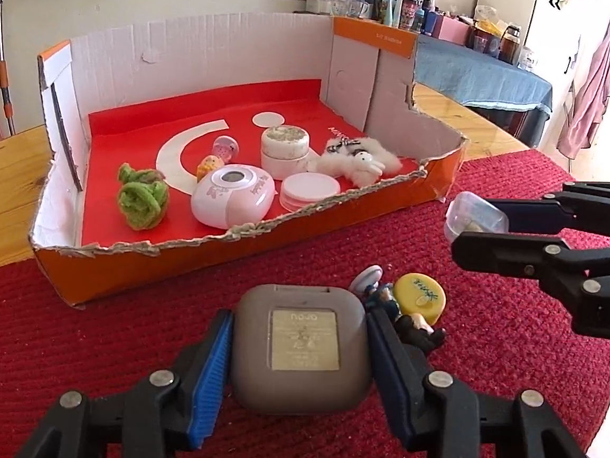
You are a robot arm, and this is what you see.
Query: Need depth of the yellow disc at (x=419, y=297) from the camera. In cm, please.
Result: 15.4
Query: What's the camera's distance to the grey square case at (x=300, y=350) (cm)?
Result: 10.1
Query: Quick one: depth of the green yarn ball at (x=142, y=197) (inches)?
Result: 6.4
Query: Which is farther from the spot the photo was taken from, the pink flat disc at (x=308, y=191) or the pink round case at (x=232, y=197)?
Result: pink flat disc
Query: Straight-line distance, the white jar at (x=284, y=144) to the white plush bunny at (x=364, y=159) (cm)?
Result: 5.6
